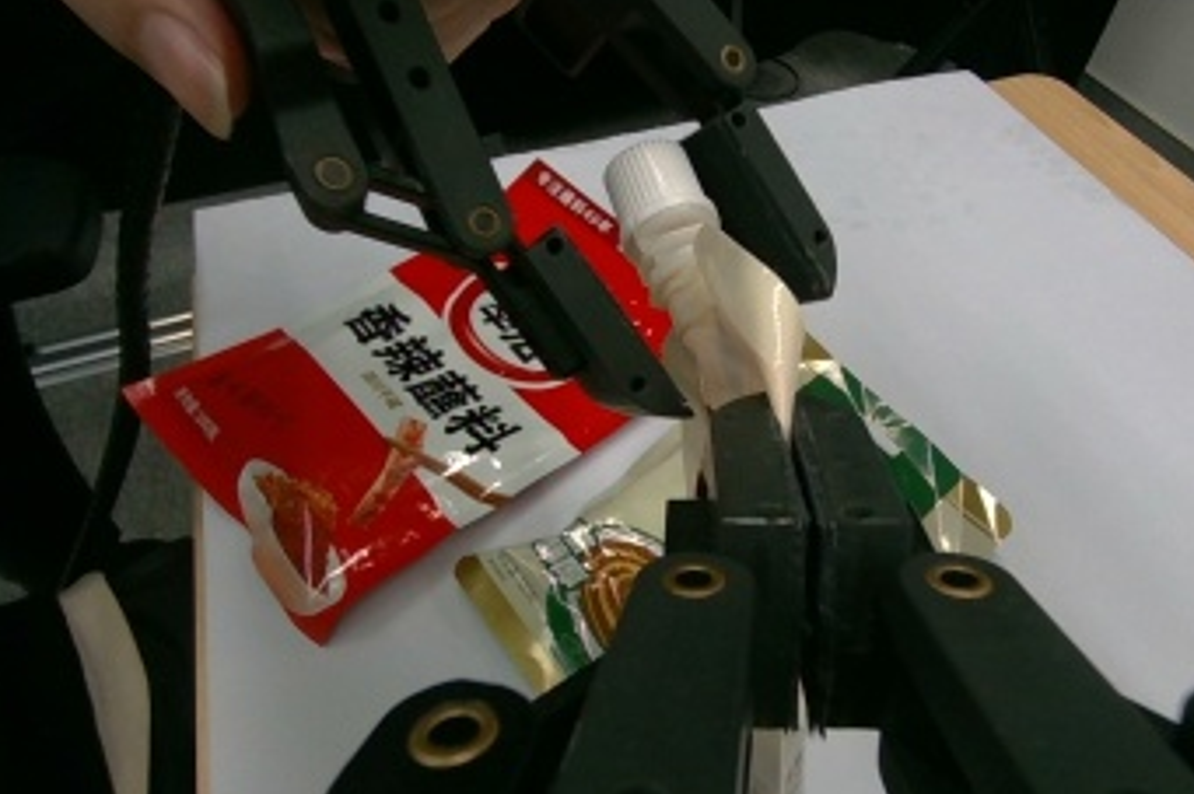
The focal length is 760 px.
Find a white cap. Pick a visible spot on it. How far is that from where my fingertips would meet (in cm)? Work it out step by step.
Where the fingertips would meet: pixel (773, 452), depth ≈ 11.2 cm
White cap: pixel (649, 173), depth ≈ 12.0 cm
Forward = object depth − fingertip depth = 12.0 − 11.2 = 0.8 cm
Right of the fingertips ≈ -1.9 cm
Down from the fingertips ≈ -4.4 cm
Total distance = √(forward² + right² + down²) = √(0.8² + (-1.9)² + (-4.4)²) = 4.9 cm
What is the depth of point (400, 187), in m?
0.126
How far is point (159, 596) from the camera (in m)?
0.367
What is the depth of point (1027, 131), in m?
0.491
